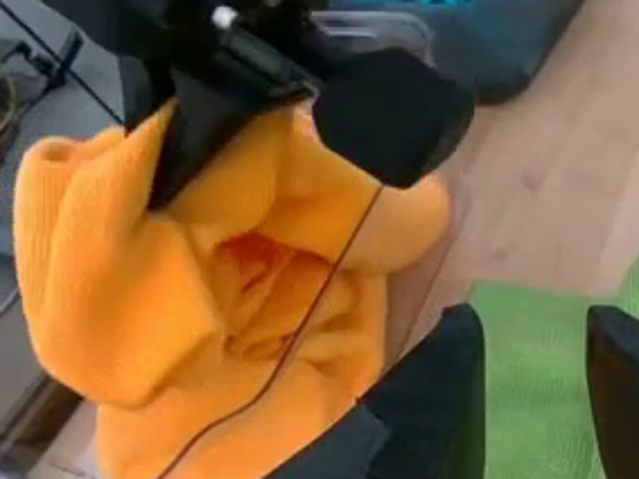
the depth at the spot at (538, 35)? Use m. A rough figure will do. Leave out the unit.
0.43
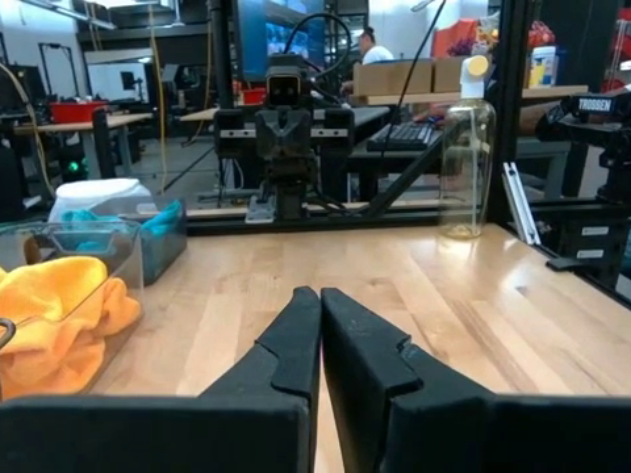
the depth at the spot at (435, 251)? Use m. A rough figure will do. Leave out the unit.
0.65
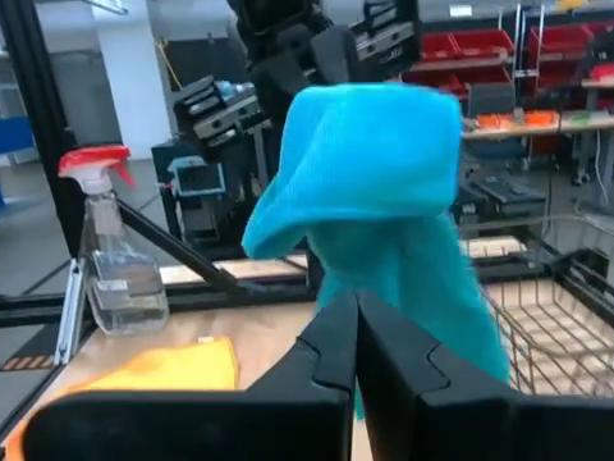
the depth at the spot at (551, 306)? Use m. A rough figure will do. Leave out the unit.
0.57
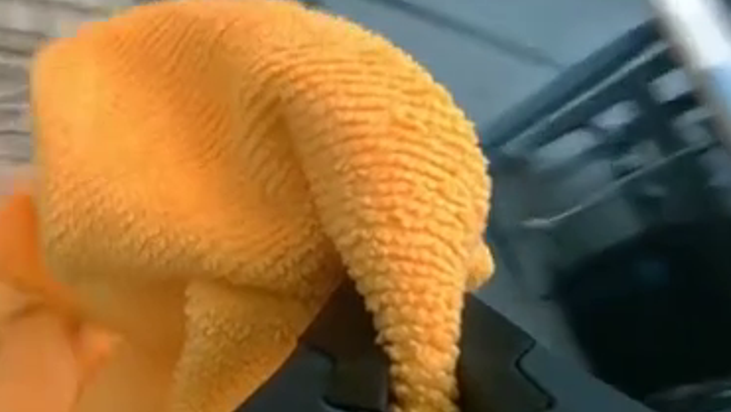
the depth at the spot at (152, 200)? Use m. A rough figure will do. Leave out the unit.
0.10
